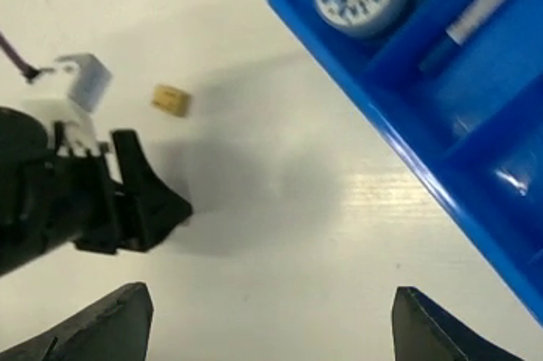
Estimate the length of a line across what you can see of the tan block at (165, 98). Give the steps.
Actual size ≈ 3.7 cm
Edge pixels: (153, 94), (189, 106)
Size in the image = √((189 - 153)² + (106 - 94)²) = 38 px
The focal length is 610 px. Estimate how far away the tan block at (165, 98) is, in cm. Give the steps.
Distance = focal length × actual size / size in the image = 610 × 3.7 / 38 = 59.4 cm
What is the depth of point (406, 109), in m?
0.44
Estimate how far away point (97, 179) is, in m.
0.46
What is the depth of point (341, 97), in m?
0.49
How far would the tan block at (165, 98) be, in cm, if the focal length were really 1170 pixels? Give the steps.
Distance = focal length × actual size / size in the image = 1170 × 3.7 / 38 = 113.9 cm
